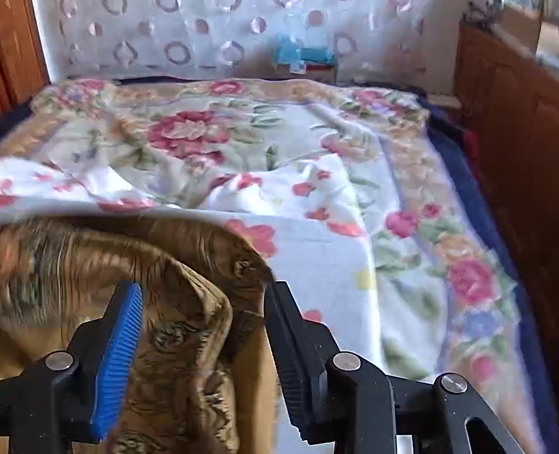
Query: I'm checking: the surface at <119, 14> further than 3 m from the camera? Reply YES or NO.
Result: NO.
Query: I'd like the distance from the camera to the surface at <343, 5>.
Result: 1.6 m.
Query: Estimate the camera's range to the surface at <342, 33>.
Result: 1.7 m.
